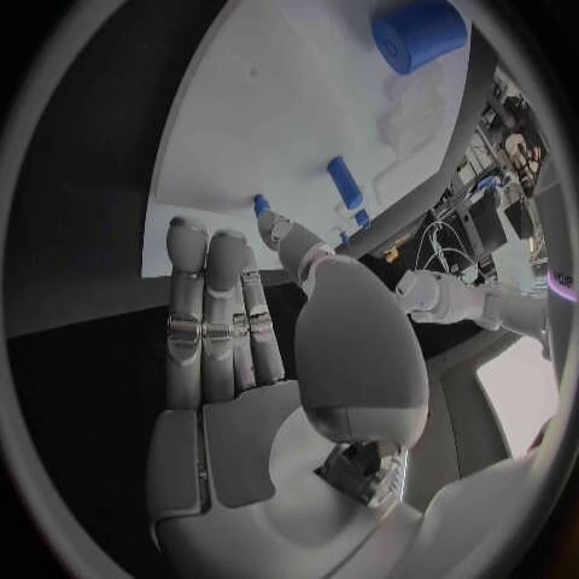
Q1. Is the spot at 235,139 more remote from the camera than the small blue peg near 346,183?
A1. no

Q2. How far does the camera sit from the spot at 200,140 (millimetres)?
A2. 69 mm

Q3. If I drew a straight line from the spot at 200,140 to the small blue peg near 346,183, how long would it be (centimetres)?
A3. 11.0 cm

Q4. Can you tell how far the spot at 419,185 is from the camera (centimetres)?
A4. 26.2 cm

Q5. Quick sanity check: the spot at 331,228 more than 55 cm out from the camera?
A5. no

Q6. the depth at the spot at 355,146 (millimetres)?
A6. 127 mm

